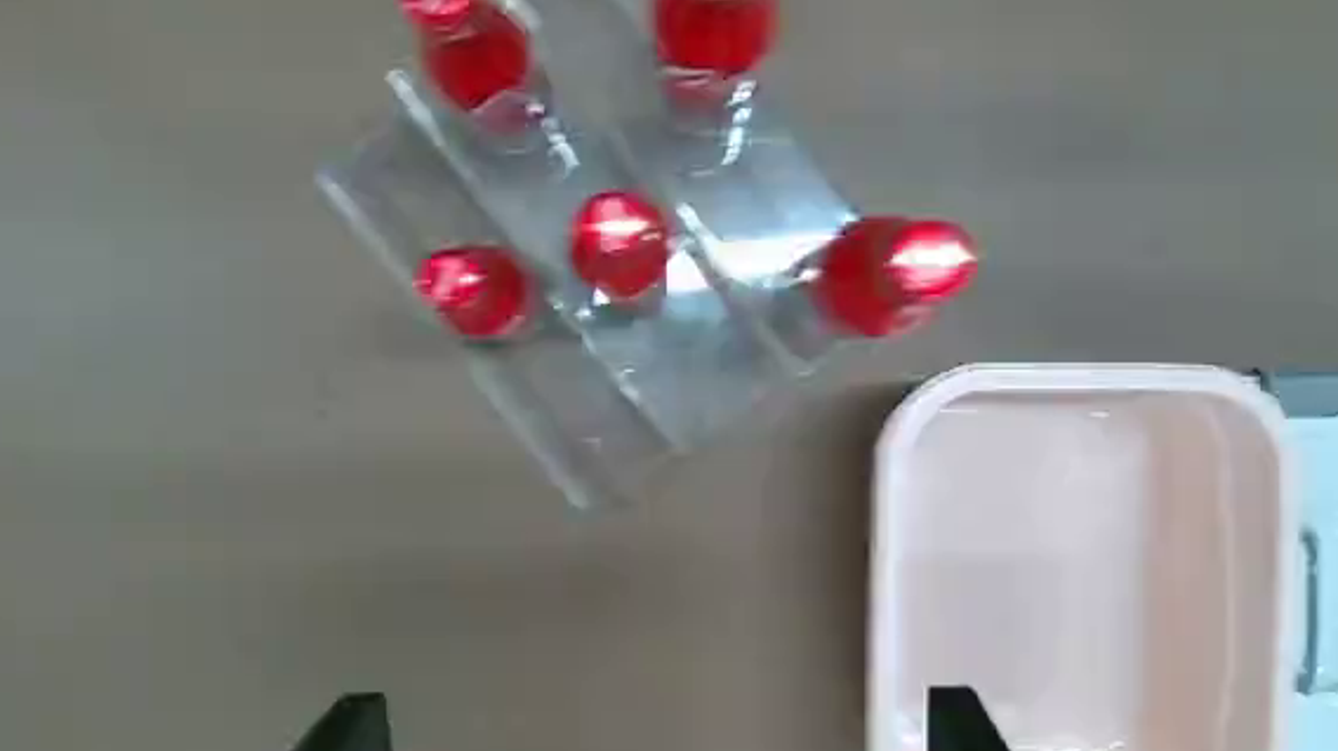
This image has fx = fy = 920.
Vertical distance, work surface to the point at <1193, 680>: 6.5 cm.
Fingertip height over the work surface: 48.3 cm.
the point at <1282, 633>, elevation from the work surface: 13.9 cm.
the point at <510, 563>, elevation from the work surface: 0.0 cm.
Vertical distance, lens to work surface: 63.6 cm.
